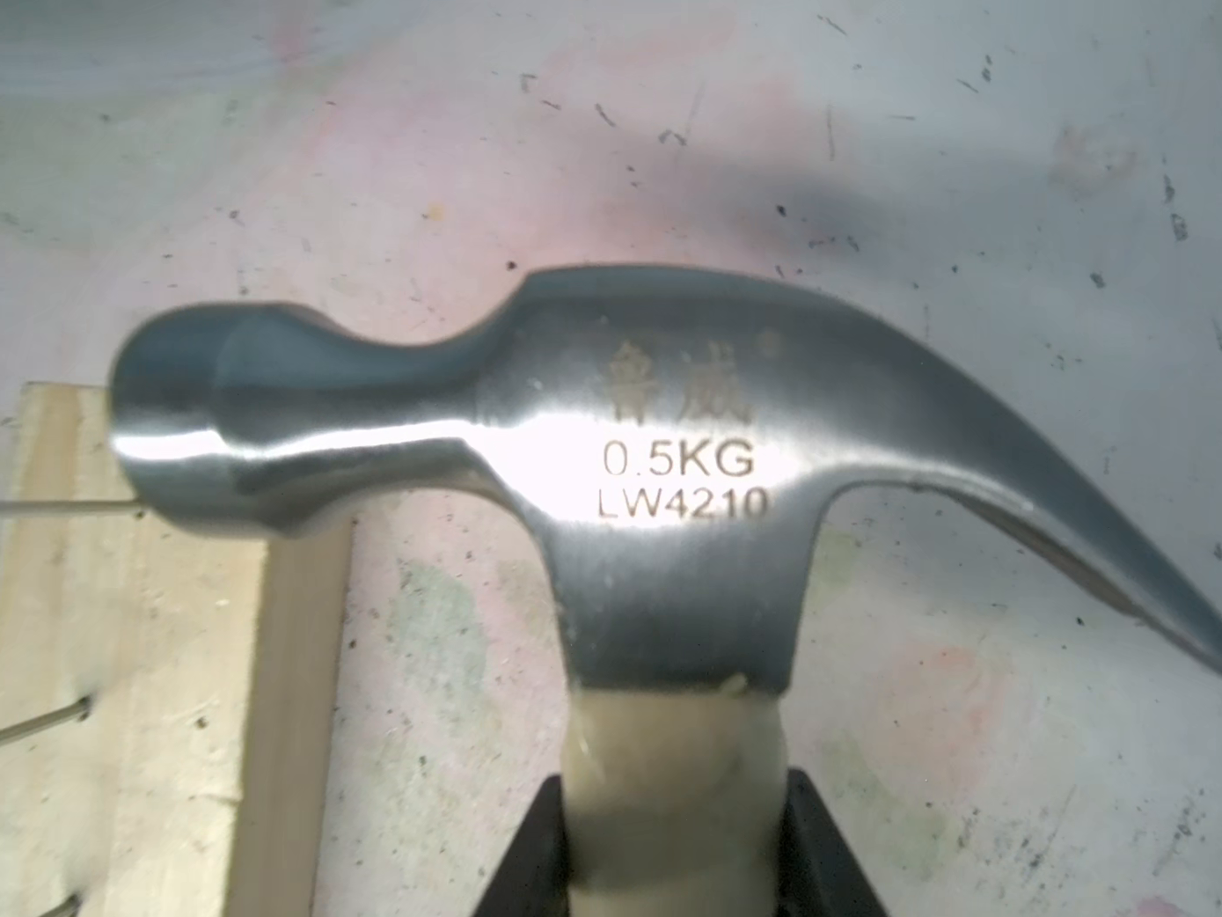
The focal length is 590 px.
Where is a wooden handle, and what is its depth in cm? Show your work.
Position in the image: (673, 763)
Edge pixels: (567, 828), (779, 828)
Size in pixels = 779 - 567 = 212 px
True size ≈ 2.7 cm
Depth = focal length × true size / size in pixels = 590 × 2.7 / 212 = 7.5 cm
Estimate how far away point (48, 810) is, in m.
0.164
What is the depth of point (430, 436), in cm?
6.7
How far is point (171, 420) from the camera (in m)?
0.067
